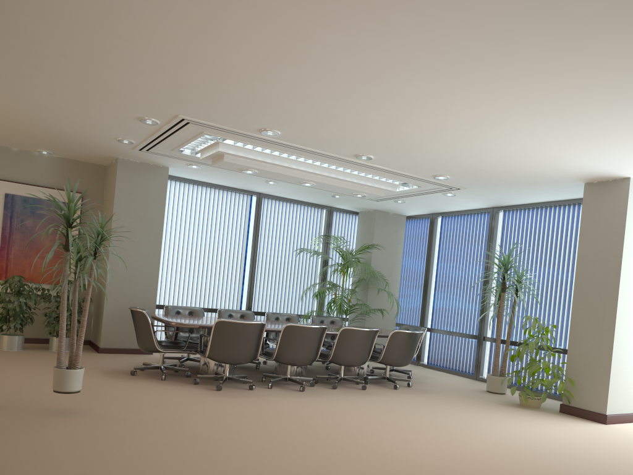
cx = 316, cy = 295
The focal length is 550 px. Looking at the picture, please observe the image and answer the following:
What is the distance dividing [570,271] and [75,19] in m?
7.30

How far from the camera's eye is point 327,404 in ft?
20.5

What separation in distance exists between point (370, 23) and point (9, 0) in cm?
245

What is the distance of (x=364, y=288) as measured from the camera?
36.6 ft

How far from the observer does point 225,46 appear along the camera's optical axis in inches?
161

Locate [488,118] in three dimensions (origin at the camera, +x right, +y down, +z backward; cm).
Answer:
(160, -165, -509)

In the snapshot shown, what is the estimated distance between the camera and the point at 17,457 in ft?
11.8

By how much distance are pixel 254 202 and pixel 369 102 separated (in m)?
5.69

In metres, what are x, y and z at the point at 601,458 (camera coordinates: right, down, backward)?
(2.64, 1.51, -5.04)

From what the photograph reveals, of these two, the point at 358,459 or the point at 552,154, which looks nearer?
the point at 358,459

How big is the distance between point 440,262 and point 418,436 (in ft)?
20.0

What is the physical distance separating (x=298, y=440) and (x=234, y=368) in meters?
3.00

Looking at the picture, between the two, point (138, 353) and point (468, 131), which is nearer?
point (468, 131)

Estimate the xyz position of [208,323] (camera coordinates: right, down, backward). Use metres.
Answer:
(-1.34, 0.35, -6.76)

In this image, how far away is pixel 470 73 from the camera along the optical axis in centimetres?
415

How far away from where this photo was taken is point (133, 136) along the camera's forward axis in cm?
707

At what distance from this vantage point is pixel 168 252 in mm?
9698

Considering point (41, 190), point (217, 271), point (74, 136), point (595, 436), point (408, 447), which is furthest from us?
point (217, 271)

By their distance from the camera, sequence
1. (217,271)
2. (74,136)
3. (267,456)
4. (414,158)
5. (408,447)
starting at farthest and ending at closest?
(217,271)
(74,136)
(414,158)
(408,447)
(267,456)

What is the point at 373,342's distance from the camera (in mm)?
7483

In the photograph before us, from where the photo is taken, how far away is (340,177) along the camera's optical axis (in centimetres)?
791

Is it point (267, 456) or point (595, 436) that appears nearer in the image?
point (267, 456)

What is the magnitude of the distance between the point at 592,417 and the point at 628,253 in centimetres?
209
